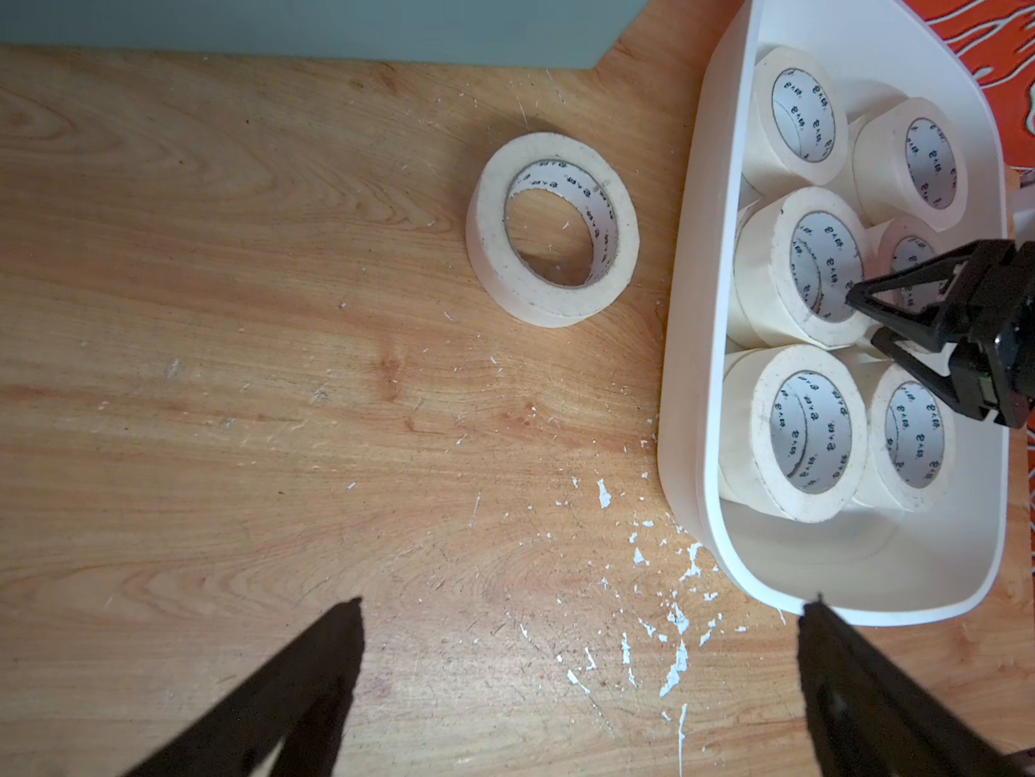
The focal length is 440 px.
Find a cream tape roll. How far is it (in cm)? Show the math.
Position in the image: (910, 171)
Endpoints: (893, 107), (921, 220)
Size in pixels = sqrt((921 - 893)^2 + (220 - 107)^2) = 116 px
Actual size: about 9.9 cm
Depth = focal length * actual size / size in pixels = 440 * 9.9 / 116 = 37.6 cm
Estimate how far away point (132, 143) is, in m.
0.227
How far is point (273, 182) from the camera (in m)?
0.251
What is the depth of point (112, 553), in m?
0.211
